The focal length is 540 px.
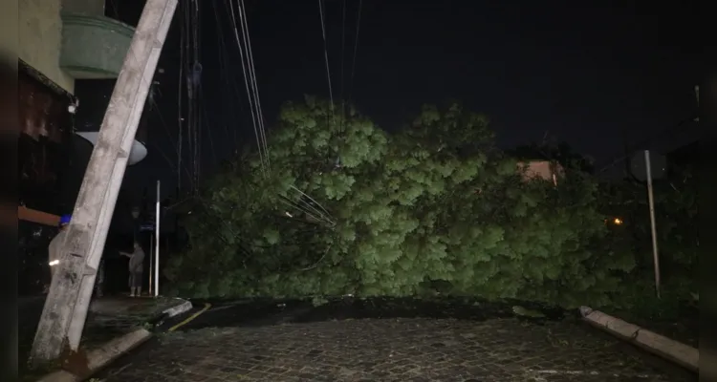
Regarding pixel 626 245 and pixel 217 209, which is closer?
pixel 626 245

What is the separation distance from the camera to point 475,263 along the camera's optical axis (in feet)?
44.4

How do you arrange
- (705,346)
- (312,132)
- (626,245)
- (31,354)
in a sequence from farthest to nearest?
(312,132), (626,245), (31,354), (705,346)

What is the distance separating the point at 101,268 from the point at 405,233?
793 cm

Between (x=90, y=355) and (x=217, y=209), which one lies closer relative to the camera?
(x=90, y=355)

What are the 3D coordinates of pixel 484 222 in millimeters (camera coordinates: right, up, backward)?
(3225, -822, -13773)

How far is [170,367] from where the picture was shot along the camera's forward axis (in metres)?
7.01

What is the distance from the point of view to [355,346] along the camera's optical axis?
810cm

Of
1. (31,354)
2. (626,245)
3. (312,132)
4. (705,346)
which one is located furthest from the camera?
(312,132)

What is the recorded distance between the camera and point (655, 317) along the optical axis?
907cm

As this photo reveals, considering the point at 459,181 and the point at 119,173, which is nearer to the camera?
the point at 119,173

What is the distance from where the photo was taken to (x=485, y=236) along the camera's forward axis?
43.5 ft

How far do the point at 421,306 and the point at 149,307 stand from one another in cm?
616

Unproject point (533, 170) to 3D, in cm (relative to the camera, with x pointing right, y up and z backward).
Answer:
(481, 56, -1471)

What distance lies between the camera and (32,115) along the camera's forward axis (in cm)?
979

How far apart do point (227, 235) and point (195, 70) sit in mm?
4723

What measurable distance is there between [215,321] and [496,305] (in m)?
6.20

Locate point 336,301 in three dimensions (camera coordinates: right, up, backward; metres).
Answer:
(-0.54, -2.80, -13.60)

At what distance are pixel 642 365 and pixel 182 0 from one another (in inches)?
490

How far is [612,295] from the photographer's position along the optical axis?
12109 mm

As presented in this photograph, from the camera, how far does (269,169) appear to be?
14758 mm

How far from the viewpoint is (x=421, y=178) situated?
13719 millimetres

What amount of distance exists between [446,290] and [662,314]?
5777mm
